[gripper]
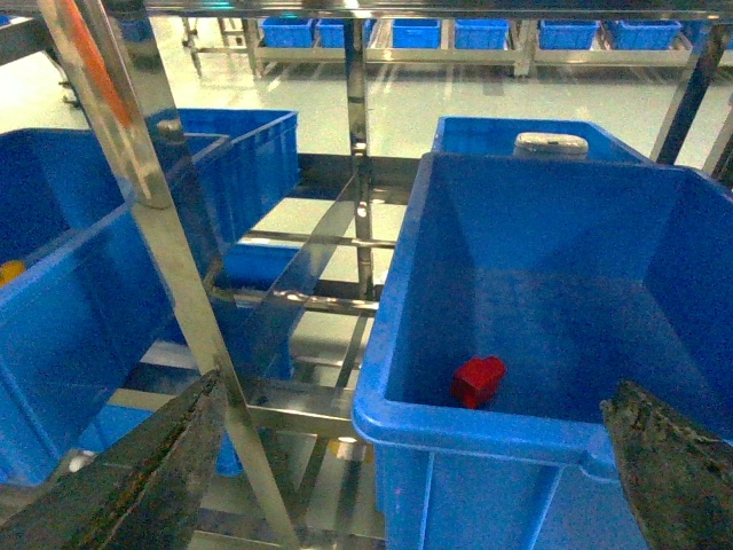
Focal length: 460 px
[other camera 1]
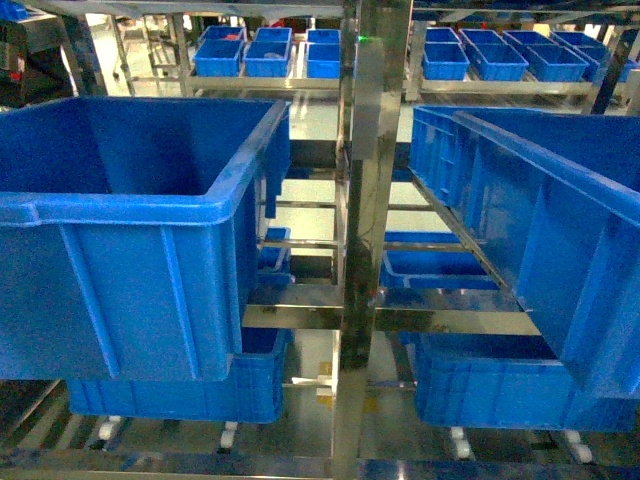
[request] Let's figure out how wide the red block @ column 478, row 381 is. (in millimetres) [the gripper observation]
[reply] The red block @ column 478, row 381 is approximately 60 millimeters in width.
